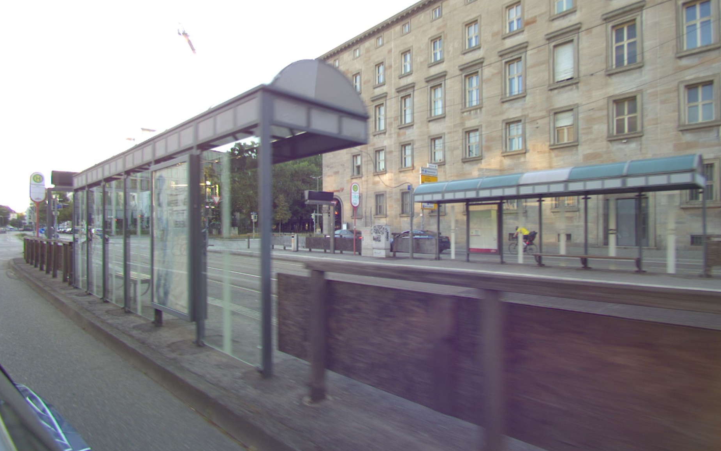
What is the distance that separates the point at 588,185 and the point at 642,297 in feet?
11.5

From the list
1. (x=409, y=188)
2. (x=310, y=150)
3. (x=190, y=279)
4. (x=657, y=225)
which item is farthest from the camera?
(x=657, y=225)

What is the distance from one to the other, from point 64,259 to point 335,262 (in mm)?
9391

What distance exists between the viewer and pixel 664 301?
7733mm

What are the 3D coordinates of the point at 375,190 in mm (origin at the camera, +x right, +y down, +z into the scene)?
(1452, -3297, 38013)

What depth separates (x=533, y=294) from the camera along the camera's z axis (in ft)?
28.8

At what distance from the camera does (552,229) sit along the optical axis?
2572cm

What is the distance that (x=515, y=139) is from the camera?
27.9 meters

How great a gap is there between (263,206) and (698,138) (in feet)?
83.5

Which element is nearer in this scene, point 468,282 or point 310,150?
point 310,150

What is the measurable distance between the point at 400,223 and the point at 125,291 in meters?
28.3

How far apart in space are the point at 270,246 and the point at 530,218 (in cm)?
2655

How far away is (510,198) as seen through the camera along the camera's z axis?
13800 millimetres

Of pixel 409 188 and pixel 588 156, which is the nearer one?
pixel 409 188

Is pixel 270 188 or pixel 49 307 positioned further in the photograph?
pixel 49 307

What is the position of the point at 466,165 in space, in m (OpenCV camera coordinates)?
(8.28, -4.53, 30.46)

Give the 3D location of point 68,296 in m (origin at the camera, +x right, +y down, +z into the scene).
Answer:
(-5.98, 1.40, 7.93)

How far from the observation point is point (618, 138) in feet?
75.3

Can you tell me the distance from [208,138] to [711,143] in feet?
83.3

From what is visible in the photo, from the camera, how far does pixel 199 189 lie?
14.3ft

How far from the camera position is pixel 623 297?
8.20 metres

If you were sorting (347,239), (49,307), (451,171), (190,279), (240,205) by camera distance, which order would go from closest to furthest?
(240,205)
(49,307)
(190,279)
(347,239)
(451,171)

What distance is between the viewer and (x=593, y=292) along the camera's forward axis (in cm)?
874
